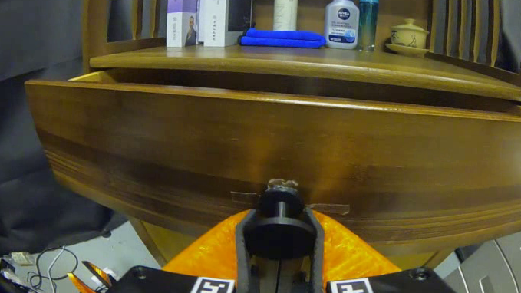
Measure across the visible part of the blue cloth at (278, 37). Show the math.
Actual size ≈ 13.0 cm
Opposite edges: (241, 36), (323, 40)
Size in pixels = √((323 − 241)² + (40 − 36)²) = 82 px
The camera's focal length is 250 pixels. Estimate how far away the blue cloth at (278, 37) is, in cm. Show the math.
Depth = focal length × actual size / size in pixels = 250 × 13.0 / 82 = 39.6 cm
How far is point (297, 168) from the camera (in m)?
0.139
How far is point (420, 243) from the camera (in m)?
0.143
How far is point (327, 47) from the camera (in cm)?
43.5
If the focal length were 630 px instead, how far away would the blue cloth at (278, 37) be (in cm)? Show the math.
Depth = focal length × actual size / size in pixels = 630 × 13.0 / 82 = 99.9 cm
